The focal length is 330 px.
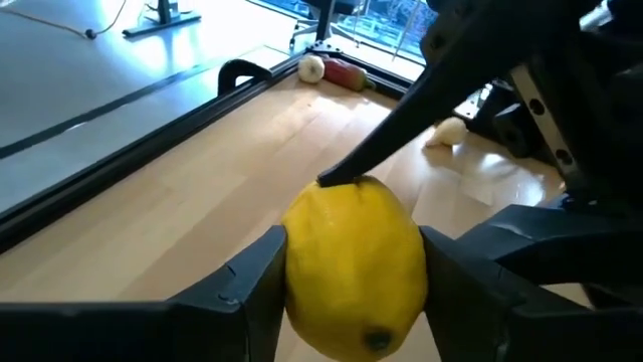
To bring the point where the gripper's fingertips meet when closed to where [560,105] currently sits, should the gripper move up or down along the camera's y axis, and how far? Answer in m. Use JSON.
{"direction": "up", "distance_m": 0.045}

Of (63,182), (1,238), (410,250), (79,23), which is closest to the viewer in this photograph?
(410,250)

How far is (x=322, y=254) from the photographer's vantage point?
0.302 ft

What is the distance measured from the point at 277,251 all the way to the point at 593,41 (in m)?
0.111

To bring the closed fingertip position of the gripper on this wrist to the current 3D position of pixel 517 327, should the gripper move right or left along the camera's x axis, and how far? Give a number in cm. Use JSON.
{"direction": "right", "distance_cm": 2.2}

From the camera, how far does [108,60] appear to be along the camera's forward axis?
6.888 ft

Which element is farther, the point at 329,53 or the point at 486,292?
the point at 329,53

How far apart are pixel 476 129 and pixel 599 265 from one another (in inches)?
20.58

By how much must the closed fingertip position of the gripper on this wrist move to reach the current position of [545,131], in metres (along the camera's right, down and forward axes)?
(0.070, -0.038, 0.007)

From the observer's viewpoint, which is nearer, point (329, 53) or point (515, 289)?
point (515, 289)

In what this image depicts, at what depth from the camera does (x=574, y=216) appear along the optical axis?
0.112 m

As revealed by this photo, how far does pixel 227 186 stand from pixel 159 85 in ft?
6.536

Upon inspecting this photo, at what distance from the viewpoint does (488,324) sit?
62 mm

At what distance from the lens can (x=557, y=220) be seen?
4.42 inches

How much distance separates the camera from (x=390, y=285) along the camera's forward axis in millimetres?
88

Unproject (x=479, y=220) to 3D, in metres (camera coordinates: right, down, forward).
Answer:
(0.196, 0.046, 0.409)

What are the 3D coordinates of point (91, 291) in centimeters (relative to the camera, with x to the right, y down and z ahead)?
(-18.2, 8.4, 25.2)

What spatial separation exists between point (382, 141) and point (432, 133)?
47.5cm

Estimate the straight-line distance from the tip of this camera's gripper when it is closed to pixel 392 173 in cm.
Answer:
34.5

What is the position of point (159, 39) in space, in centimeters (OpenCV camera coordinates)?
(-126.3, -110.4, 246.5)

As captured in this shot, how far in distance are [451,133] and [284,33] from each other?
9.624 feet

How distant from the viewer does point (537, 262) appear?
102mm

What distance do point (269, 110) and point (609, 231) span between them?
44.7cm

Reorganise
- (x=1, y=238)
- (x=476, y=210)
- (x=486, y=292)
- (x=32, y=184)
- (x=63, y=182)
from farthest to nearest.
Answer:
(x=32, y=184), (x=476, y=210), (x=63, y=182), (x=1, y=238), (x=486, y=292)

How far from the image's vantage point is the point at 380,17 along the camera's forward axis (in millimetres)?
2923

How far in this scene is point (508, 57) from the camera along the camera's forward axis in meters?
0.091
